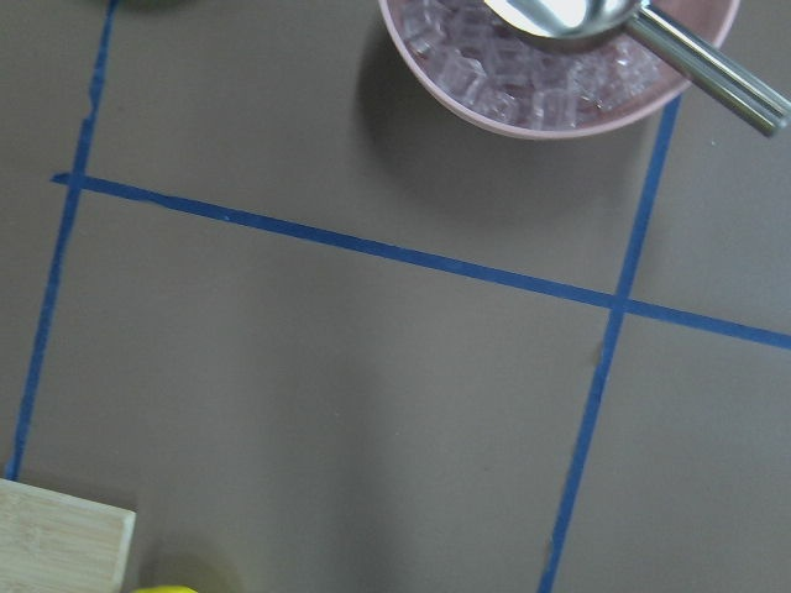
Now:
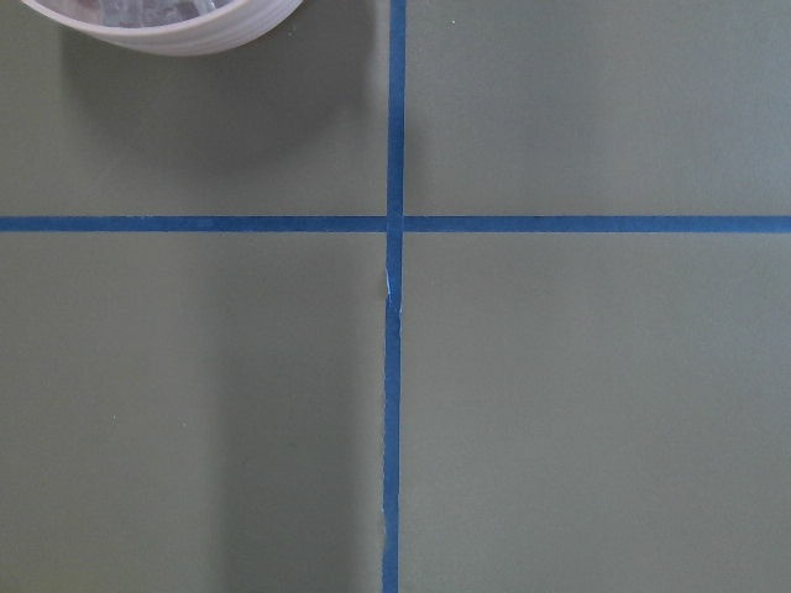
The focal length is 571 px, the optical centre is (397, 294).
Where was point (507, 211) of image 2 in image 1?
[717, 315]
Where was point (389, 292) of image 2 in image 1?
[601, 360]
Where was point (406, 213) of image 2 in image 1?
[631, 297]
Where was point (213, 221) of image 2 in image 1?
[462, 266]
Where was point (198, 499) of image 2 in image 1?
[395, 498]
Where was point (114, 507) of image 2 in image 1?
[320, 489]
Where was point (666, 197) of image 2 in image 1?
out of view
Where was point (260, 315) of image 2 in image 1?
[484, 355]
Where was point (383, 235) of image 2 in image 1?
[607, 311]
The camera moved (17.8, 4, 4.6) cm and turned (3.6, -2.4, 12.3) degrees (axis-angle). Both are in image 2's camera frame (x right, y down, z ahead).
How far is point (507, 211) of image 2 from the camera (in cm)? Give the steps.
Same point in image 1: (717, 315)
Lens distortion: small
Corrected for the turn = (717, 315) rotated by (-3.6, 2.4, -12.3) degrees = (750, 279)
Shift in x = 750 − 507 = 243 px
Pixels from centre = 750 − 397 = 353 px
Depth = (focal length × move right − pixels from centre × move ahead) / shift = (571 × 17.8 − 353 × 4.6) / 243 = (10163.8 − 1623.8) / 243 = 8540 / 243 = 35.1 cm
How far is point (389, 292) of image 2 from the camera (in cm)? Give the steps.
Same point in image 1: (601, 360)
Lens distortion: small
Corrected for the turn = (601, 360) rotated by (-3.6, 2.4, -12.3) degrees = (643, 349)
Shift in x = 643 − 389 = 254 px
Pixels from centre = 643 − 397 = 246 px
Depth = (focal length × move right − pixels from centre × move ahead) / shift = (571 × 17.8 − 246 × 4.6) / 254 = (10163.8 − 1131.6) / 254 = 9032.2 / 254 = 35.6 cm
